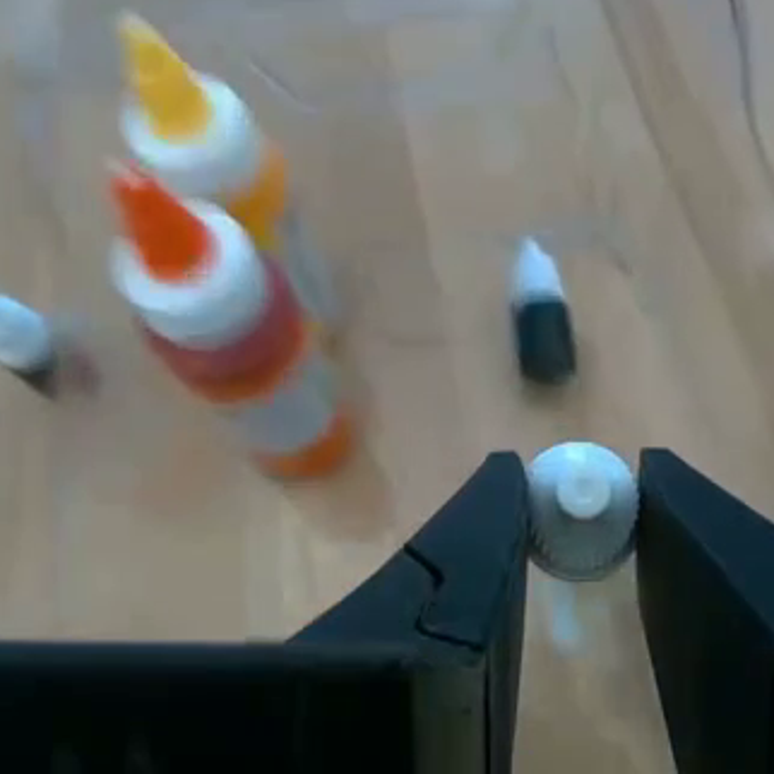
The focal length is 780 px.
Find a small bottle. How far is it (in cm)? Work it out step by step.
Position in the image: (205, 292)
Endpoints: (172, 368), (280, 269)
Size in the image = sqrt((280 - 172)**2 + (368 - 269)**2) = 147 px
Physical size ~ 3.2 cm
Distance from the camera = focal length * physical size / size in the image = 780 * 3.2 / 147 = 17.0 cm
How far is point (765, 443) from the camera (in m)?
0.246
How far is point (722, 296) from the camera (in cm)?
27.2
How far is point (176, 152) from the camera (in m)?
0.177
